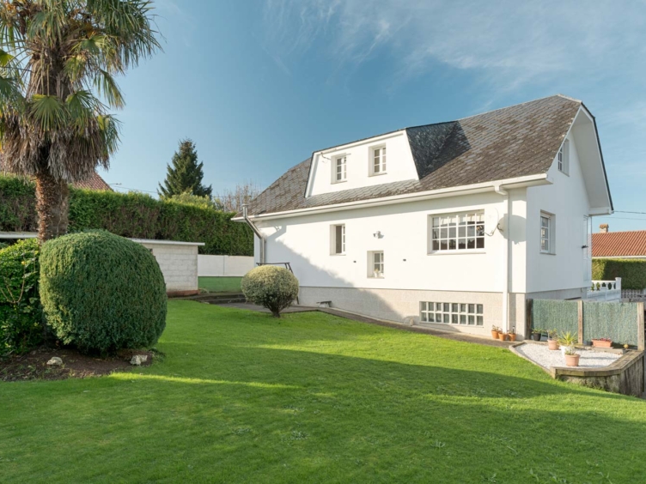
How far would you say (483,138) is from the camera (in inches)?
586

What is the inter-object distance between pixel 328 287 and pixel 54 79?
37.8 feet

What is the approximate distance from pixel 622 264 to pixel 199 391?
33.9m

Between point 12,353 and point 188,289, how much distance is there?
477 inches

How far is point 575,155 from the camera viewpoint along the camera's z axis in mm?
15578

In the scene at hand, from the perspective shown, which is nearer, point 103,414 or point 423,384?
point 103,414

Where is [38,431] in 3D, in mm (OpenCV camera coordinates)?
(-2936, 1953, 4215)

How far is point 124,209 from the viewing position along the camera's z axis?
18515mm

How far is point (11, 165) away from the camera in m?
7.63

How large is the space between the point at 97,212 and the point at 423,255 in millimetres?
13903

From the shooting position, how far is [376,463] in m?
3.84

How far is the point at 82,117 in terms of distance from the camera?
7480mm

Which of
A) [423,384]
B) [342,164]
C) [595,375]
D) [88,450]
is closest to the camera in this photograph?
[88,450]

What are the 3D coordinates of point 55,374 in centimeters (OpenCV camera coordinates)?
(-403, 200, 615)

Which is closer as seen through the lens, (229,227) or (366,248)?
(366,248)

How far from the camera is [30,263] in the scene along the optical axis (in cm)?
701

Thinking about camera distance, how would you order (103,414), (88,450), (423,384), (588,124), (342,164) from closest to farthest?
(88,450) → (103,414) → (423,384) → (588,124) → (342,164)

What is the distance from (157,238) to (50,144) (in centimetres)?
1282

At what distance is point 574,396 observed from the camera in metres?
6.77

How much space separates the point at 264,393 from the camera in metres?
5.50

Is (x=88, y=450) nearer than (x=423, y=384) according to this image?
Yes

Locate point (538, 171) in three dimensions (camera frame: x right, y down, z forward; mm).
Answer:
(5823, -1918, 11063)

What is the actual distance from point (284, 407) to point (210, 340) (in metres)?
4.20
